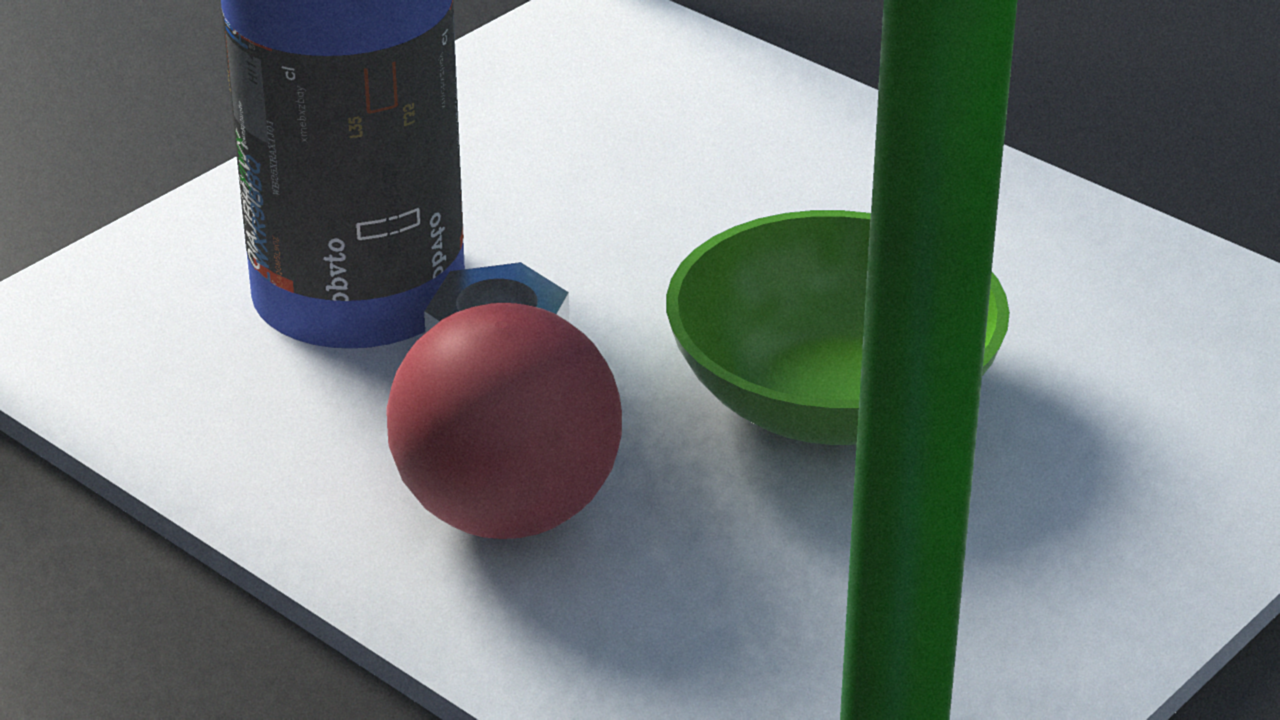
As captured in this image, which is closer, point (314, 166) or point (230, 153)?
point (314, 166)

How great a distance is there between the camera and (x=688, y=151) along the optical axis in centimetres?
77.8

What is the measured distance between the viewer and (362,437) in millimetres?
672

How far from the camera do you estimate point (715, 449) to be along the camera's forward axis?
66.8 cm

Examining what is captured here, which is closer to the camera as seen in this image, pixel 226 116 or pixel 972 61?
pixel 972 61

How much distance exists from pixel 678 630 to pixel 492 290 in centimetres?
12.4

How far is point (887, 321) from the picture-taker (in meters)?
0.433

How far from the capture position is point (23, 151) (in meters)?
0.791

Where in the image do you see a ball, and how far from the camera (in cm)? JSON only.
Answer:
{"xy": [504, 420], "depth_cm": 60.6}

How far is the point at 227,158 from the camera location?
0.789 m

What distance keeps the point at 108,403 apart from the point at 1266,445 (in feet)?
0.939

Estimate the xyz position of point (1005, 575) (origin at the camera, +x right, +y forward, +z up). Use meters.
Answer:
(0.084, 0.631, -0.050)

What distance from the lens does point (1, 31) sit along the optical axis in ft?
2.780

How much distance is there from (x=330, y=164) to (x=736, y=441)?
0.394ft

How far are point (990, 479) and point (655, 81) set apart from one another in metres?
0.203

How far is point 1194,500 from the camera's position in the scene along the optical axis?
65.3 cm

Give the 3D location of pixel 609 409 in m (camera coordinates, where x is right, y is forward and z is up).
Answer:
(-0.007, 0.621, -0.011)

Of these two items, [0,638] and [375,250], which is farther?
[375,250]
